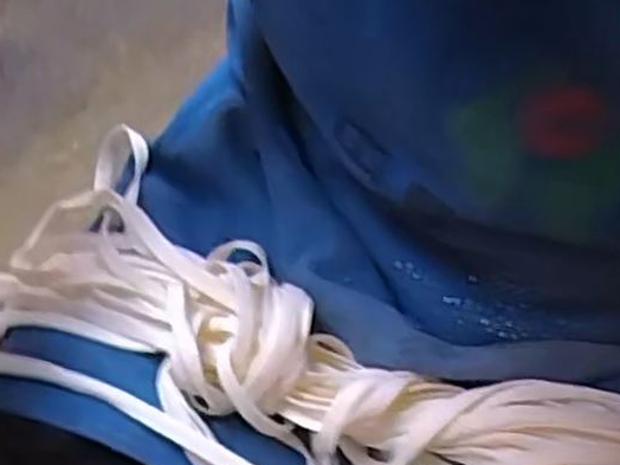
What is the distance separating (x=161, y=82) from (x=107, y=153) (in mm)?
771

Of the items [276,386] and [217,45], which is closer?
[276,386]

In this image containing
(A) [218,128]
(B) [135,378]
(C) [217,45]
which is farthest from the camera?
(C) [217,45]

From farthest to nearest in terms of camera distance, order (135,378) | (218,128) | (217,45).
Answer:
(217,45) > (218,128) > (135,378)

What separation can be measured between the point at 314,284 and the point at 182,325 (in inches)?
2.28

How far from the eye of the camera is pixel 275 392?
1.148ft

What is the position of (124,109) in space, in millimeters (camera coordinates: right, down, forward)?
(-235, -156, 1183)

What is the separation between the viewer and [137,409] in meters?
0.358

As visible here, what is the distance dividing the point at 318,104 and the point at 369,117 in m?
0.039

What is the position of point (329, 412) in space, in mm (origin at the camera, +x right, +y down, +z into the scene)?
(8, 70, 348)

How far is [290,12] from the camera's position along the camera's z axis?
1.053 ft

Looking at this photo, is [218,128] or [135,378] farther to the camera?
[218,128]

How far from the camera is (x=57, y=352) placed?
371 millimetres

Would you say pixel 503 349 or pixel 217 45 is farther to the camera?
pixel 217 45

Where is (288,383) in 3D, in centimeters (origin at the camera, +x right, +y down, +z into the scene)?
(-0.9, 5.9, 34.9)

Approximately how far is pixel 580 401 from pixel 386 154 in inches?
4.69

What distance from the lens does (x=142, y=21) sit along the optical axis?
1.239 meters

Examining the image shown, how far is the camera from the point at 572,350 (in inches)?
13.55

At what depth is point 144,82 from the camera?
1206 millimetres

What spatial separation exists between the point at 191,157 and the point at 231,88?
2.03 inches

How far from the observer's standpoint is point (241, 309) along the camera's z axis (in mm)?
356

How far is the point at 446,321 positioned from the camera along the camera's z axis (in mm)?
372

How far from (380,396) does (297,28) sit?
5.52 inches
